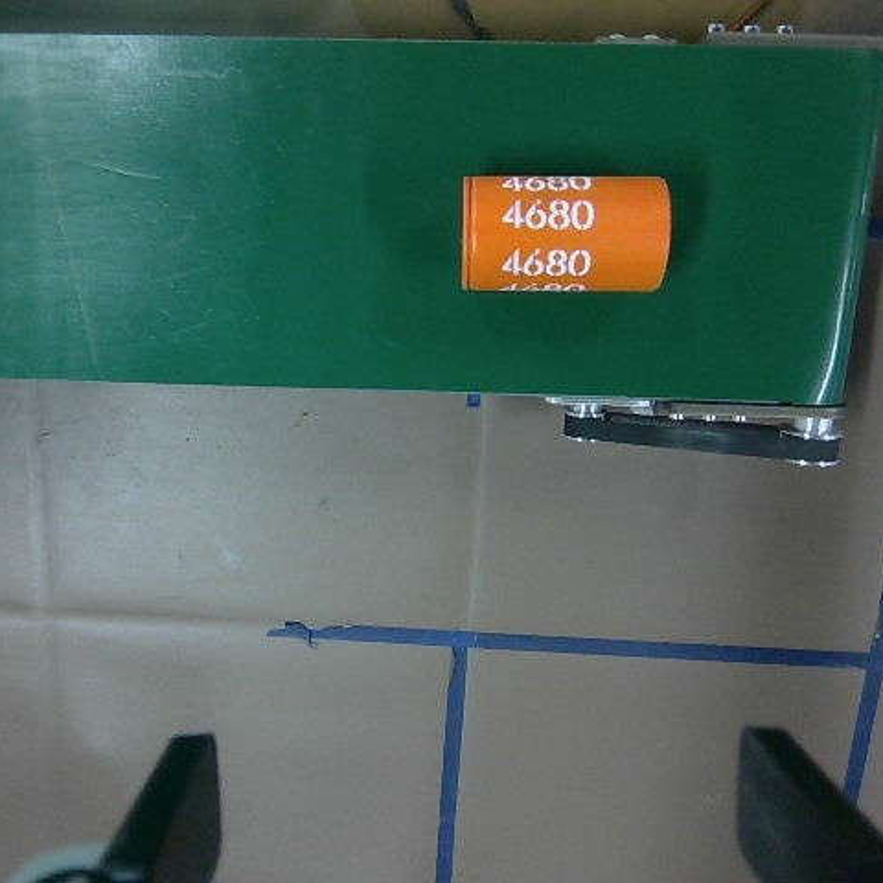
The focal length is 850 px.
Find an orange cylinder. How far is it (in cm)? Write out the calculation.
Location: (539, 230)
Endpoints: (464, 234), (670, 234)
Size in pixels = 670 − 464 = 206 px
Real size ≈ 8.2 cm
Depth = focal length × real size / size in pixels = 850 × 8.2 / 206 = 33.8 cm
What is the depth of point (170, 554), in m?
0.490
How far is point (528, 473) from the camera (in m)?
0.470
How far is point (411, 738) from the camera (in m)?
0.514
